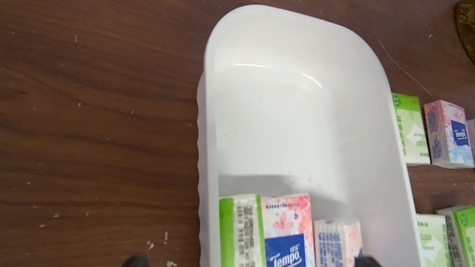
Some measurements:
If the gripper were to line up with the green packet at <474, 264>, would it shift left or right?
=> right
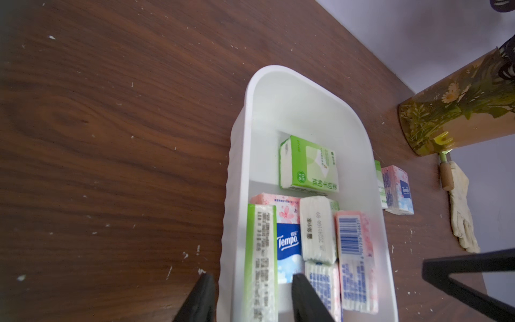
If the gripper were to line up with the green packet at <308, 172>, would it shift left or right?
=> right
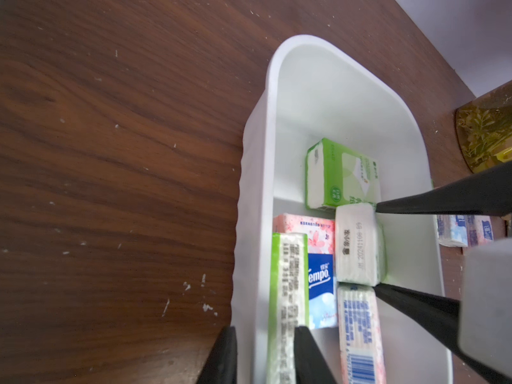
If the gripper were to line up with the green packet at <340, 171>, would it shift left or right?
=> right
